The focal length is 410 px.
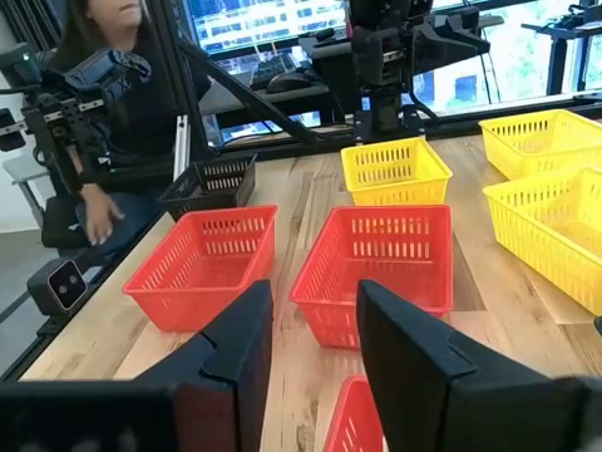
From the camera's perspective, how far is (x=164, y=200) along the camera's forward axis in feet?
1.917

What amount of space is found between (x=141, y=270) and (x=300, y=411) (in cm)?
20.2

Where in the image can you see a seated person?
(128, 87)

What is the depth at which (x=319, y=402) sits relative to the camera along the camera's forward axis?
28.1 cm

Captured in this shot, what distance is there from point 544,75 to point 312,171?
10.070ft

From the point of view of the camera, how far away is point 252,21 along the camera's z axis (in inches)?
117.11

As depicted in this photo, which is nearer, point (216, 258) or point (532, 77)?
point (216, 258)

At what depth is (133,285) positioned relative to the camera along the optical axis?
14.25 inches

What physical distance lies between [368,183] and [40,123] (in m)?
0.524

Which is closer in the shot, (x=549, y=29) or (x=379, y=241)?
(x=379, y=241)

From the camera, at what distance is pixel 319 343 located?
1.085 feet

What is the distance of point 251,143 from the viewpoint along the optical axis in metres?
0.858

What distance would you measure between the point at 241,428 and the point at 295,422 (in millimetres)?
230

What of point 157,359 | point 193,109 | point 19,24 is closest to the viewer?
point 157,359

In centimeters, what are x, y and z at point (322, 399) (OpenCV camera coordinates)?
(1.5, 12.0, 28.2)

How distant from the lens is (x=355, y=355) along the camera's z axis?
1.028 ft

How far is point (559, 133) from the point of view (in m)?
0.606

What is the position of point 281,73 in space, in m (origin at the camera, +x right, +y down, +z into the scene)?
(-0.054, -0.407, 1.085)
